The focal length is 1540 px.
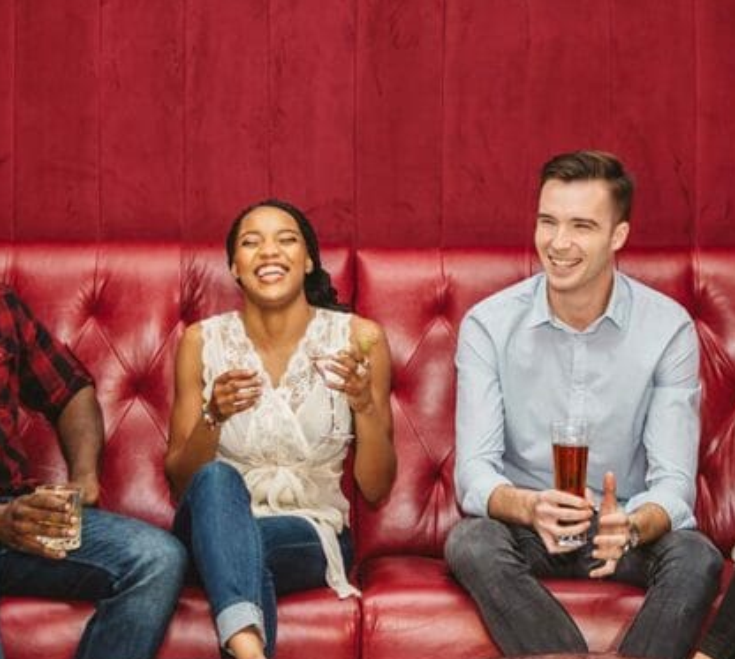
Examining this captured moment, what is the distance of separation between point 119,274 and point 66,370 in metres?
0.28

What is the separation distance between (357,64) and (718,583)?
162 cm

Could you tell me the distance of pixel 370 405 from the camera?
3013 millimetres

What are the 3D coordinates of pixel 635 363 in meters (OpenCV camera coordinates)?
(0.53, 0.07, 3.04)

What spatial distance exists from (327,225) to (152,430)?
76 centimetres

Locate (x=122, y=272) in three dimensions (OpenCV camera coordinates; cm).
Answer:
(-53, -12, 333)

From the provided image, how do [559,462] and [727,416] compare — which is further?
[727,416]

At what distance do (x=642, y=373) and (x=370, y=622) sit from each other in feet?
2.44

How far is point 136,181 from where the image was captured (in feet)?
12.2

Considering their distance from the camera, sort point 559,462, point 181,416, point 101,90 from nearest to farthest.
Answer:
point 559,462 → point 181,416 → point 101,90

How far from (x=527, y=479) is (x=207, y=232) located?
1092 mm

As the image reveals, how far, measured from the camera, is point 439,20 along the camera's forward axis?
147 inches

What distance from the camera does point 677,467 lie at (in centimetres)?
295

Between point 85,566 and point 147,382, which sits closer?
point 85,566

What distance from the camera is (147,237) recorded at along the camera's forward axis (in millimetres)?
3727

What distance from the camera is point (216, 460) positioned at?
9.54 ft

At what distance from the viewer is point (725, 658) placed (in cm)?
254

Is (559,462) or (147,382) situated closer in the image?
(559,462)

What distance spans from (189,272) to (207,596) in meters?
0.85

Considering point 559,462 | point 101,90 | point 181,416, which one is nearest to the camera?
point 559,462

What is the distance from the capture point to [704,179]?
376 cm

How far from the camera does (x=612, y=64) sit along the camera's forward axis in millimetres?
3740

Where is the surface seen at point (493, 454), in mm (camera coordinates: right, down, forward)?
(247, 246, 3013)
